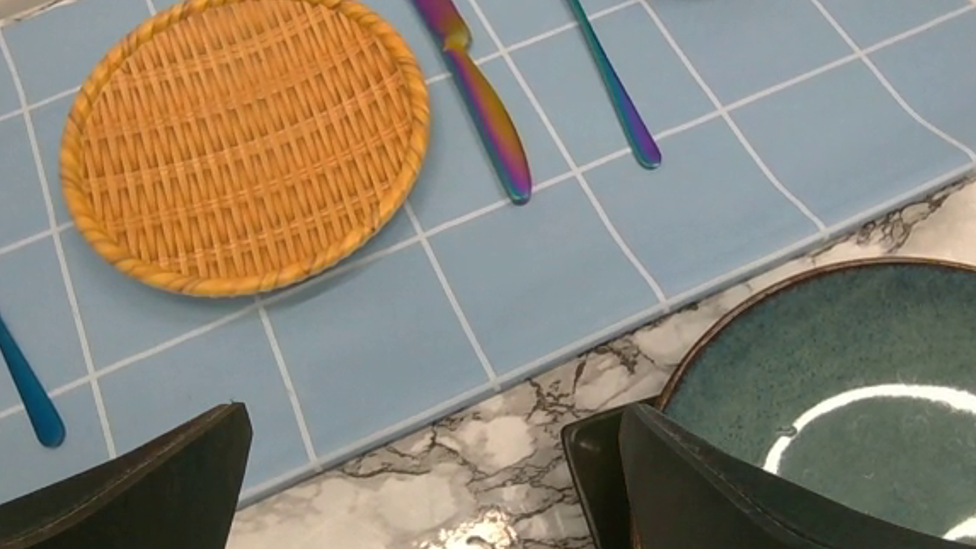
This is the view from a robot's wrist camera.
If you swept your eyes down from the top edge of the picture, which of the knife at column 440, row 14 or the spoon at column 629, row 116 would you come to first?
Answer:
the knife
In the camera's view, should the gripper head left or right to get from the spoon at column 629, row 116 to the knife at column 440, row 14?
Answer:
left
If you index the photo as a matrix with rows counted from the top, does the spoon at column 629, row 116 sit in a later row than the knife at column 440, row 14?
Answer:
yes
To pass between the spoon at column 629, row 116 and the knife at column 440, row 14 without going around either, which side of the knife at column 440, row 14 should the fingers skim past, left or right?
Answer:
right
